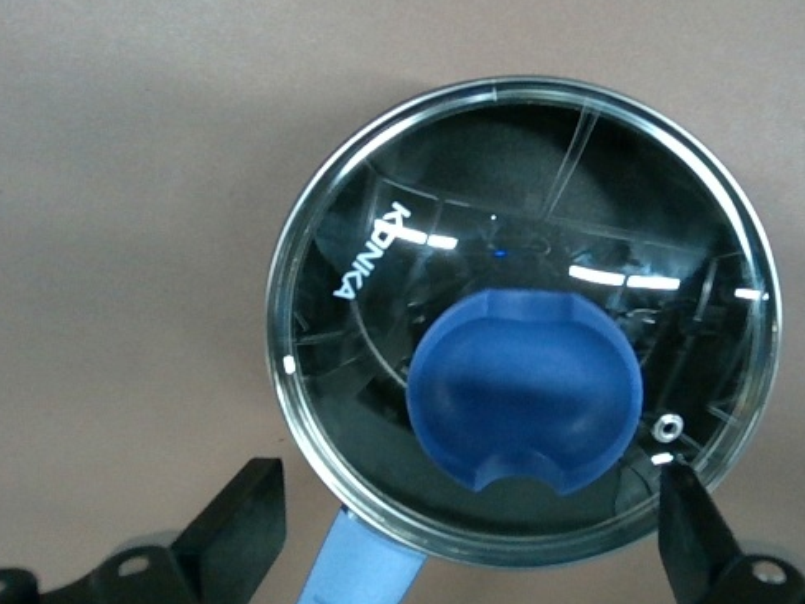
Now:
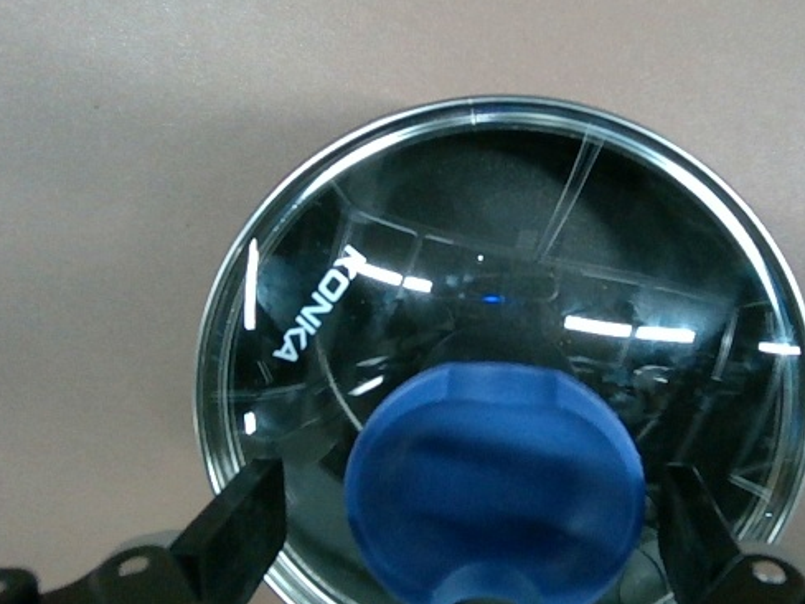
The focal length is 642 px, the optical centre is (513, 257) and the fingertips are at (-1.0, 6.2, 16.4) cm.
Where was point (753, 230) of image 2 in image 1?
[729, 188]
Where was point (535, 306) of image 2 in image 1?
[541, 259]
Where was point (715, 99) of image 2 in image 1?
[696, 74]
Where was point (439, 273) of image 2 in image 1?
[458, 231]
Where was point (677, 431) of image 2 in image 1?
[664, 367]
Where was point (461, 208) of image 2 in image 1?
[475, 175]
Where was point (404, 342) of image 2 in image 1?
[435, 287]
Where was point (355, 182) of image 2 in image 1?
[390, 153]
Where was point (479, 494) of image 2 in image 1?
[512, 392]
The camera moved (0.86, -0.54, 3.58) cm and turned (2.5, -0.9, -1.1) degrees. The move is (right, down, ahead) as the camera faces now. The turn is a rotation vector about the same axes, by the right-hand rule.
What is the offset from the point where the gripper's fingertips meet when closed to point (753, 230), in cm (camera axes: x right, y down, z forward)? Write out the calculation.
Match in image 1: (729, 188)
Lens distortion: small, but the point shifts too little to triangulate reliably
Depth by eye: about 17.3 cm
Right of the camera = (x - centre x) * depth / focal length = (753 - 513) * 17.3 / 642 = 6.5 cm
Down from the camera = (y - centre y) * depth / focal length = (230 - 257) * 17.3 / 642 = -0.7 cm
Offset = (right, down, depth) - fingertips = (6.5, -0.7, 17.3) - (-1.0, 6.2, 16.4) = (7.5, -6.9, 0.9) cm
Between the fingers? no
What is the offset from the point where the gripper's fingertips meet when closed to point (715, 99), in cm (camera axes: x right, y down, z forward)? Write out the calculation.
Match in image 1: (696, 74)
Lens distortion: small
With the camera's turn undone = (696, 74) rotated by (-2.5, 0.9, 1.1) degrees = (708, 107)
Disparity in y = 107 - 99 = 8 px, too small to triangulate
Depth by eye: about 24.6 cm
Right of the camera = (x - centre x) * depth / focal length = (715 - 513) * 24.6 / 642 = 7.7 cm
Down from the camera = (y - centre y) * depth / focal length = (99 - 257) * 24.6 / 642 = -6.1 cm
Offset = (right, down, depth) - fingertips = (7.7, -6.1, 24.6) - (-1.0, 6.2, 16.4) = (8.7, -12.3, 8.2) cm
Between the fingers? no
